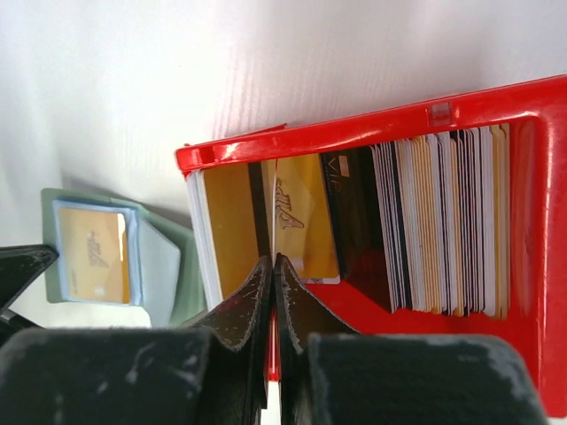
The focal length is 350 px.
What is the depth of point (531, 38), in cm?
15.3
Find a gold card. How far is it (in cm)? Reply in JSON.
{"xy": [93, 235], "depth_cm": 28.3}
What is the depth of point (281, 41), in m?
0.195
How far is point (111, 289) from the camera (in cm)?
30.0
